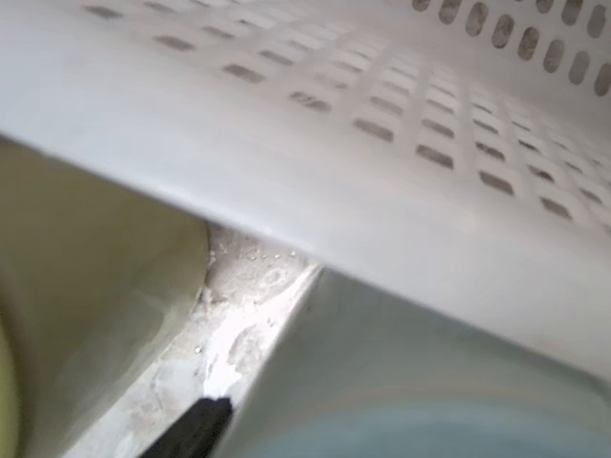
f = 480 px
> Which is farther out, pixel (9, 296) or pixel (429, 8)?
pixel (429, 8)
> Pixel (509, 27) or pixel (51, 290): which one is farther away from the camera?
pixel (509, 27)
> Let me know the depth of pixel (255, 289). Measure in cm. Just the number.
17.8
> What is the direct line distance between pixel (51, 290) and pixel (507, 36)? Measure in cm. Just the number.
13.4
